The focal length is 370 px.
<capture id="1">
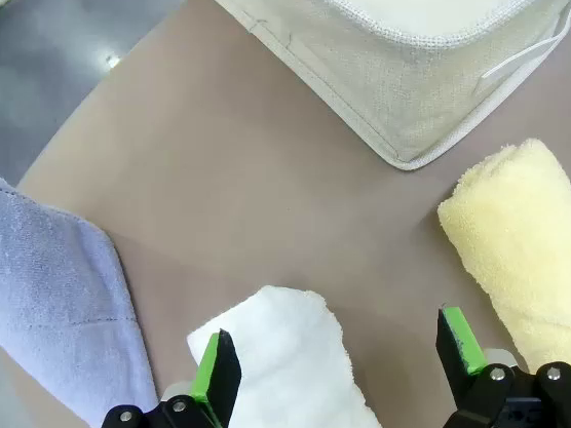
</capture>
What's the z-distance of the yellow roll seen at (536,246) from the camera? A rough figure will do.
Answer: approx. 6 inches
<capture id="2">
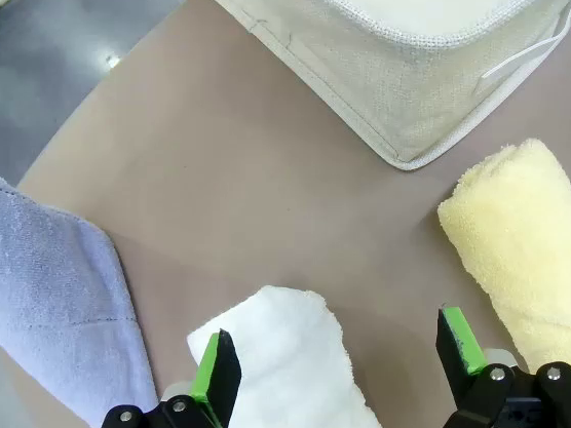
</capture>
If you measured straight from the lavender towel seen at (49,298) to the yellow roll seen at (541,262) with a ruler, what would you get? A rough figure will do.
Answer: approx. 11 inches
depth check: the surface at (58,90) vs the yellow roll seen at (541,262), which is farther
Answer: the surface at (58,90)
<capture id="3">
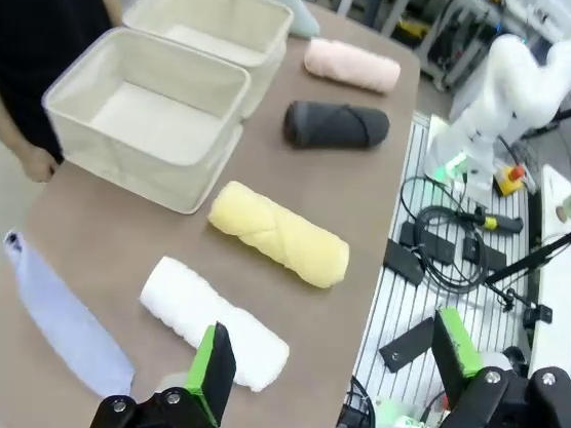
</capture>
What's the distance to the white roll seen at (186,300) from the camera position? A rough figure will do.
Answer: approx. 18 inches
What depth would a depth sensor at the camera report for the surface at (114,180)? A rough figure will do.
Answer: approx. 22 inches
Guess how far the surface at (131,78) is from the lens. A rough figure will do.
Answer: approx. 26 inches
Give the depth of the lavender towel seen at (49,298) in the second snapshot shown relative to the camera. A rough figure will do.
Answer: approx. 8 inches
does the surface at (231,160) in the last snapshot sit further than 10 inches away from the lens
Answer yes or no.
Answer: yes
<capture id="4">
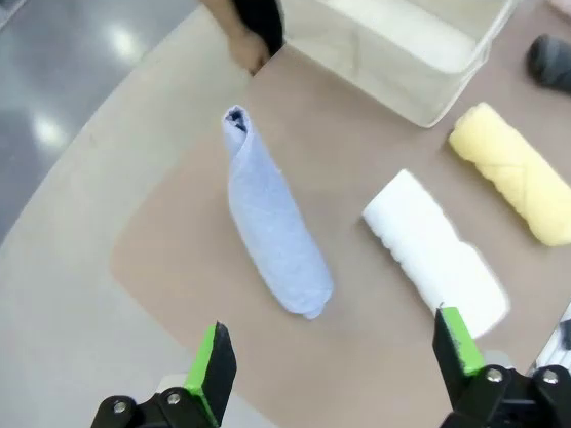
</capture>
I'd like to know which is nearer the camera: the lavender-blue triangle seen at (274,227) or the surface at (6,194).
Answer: the lavender-blue triangle seen at (274,227)
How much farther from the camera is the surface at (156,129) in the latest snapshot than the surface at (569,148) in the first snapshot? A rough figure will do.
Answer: 52 inches
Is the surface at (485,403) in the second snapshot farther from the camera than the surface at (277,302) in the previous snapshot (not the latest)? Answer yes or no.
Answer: no
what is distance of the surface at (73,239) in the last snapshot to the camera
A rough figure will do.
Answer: approx. 58 inches
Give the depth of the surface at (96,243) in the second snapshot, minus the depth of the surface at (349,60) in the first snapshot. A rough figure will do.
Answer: 4 inches
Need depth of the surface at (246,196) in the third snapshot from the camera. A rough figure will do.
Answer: approx. 22 inches
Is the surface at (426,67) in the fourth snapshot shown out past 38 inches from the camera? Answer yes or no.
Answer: no
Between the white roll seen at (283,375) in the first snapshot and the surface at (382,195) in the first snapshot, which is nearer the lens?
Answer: the white roll seen at (283,375) in the first snapshot
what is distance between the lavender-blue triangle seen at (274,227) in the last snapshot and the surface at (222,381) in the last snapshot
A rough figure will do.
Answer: approx. 10 inches
